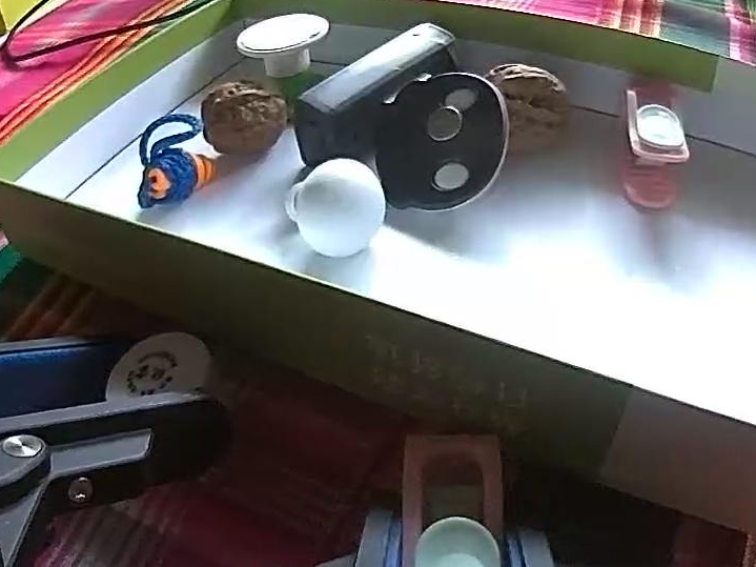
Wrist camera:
The answer for where the box at pixel (661, 356) is vertically in the image relative to the white ball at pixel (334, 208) is down.
The direction the box at pixel (661, 356) must move sideways to be horizontally centred in the image is left.
Relative to the white ball, the box at pixel (661, 356) is on the right in the image.
